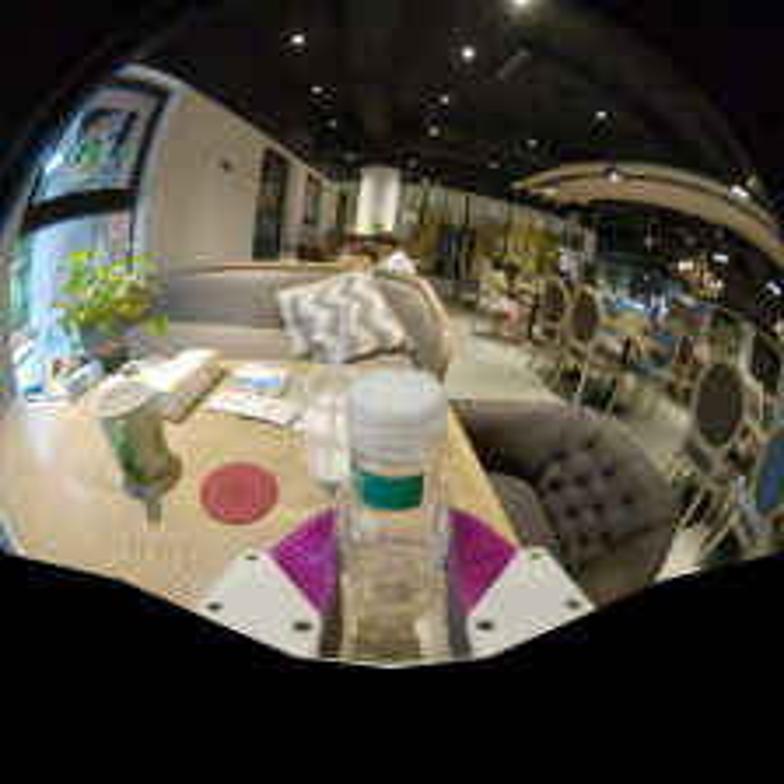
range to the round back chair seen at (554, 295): 2.467 meters
